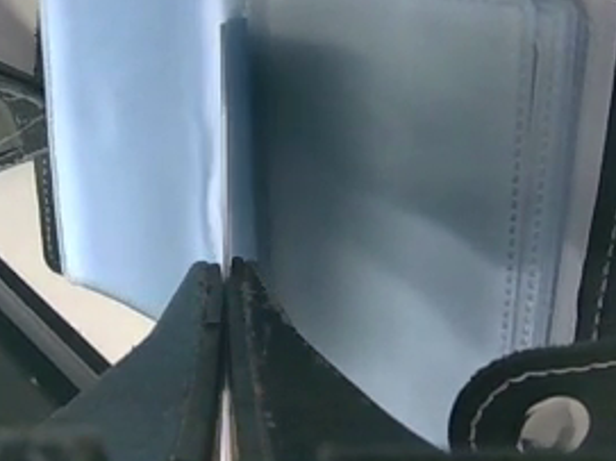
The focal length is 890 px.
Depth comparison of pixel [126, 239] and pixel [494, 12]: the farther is pixel [126, 239].
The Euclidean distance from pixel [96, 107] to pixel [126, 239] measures 3.4 cm.
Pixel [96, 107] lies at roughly 21.2 cm from the camera.
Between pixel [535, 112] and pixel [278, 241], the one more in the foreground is pixel [535, 112].
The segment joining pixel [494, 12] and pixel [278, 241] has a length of 6.6 cm.
